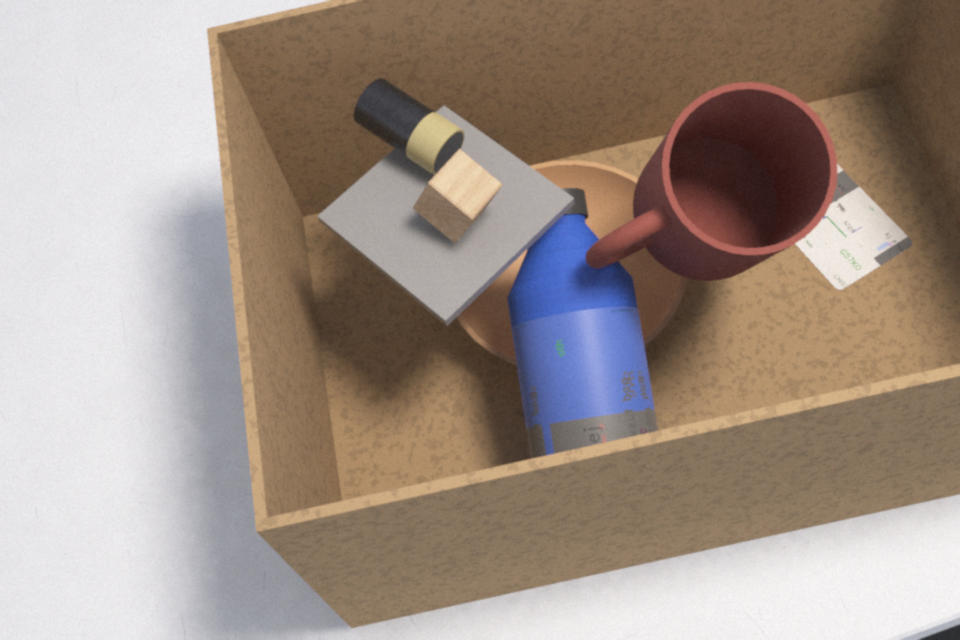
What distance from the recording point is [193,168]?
734 millimetres

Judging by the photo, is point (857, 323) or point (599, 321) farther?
point (857, 323)

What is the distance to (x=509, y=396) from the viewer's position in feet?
2.071

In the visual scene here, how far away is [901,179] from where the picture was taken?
666 mm

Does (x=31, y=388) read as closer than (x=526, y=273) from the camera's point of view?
No

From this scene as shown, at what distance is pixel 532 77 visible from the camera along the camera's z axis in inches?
24.75

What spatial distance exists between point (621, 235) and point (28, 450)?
1.231 feet

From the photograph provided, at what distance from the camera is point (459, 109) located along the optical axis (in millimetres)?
641

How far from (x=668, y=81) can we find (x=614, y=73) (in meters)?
0.036

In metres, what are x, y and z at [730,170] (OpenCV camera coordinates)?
(0.126, -0.075, 0.573)

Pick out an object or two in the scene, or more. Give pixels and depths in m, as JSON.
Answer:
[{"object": "mug", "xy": [729, 185], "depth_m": 0.572}, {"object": "tile", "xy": [425, 248], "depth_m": 0.545}]

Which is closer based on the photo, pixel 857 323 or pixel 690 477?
pixel 690 477

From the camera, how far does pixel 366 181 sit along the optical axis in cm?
56.7

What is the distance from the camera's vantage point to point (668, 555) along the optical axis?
0.578 meters

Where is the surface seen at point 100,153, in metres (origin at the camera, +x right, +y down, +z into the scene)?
(-0.250, -0.110, 0.748)

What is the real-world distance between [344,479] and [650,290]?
200mm

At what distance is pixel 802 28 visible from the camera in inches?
25.02

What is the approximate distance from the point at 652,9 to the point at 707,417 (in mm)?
219
